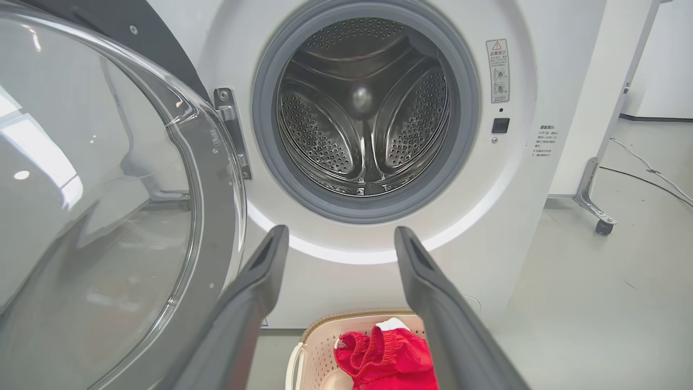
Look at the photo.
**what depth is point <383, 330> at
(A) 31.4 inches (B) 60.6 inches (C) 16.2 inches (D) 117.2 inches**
(C) 16.2 inches

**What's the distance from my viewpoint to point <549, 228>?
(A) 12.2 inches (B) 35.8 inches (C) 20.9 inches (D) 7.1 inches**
(B) 35.8 inches

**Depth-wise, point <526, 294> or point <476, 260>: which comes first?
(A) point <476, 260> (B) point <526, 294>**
(A) point <476, 260>

